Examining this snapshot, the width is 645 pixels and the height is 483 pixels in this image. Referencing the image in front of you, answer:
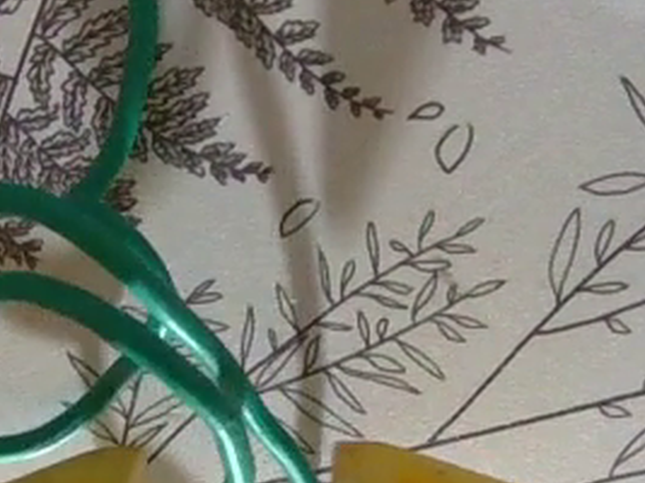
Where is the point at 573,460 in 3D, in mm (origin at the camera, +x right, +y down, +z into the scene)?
(26, 22, 104)

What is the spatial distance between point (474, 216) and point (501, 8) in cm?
2.0

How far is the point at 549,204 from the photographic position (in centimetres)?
9.4

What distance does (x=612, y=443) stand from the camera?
10.3 centimetres

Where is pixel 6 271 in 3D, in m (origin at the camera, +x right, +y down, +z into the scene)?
(-0.034, 0.003, 0.099)

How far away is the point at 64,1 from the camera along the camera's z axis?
0.291ft

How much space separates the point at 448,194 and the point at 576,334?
0.020 metres

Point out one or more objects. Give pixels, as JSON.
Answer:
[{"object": "stray green cable", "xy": [136, 25]}]

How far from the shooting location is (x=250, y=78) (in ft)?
0.298

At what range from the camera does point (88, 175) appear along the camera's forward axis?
95 mm

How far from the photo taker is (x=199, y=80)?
0.298ft

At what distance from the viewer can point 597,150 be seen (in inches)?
3.62

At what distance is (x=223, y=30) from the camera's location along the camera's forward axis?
3.51 inches
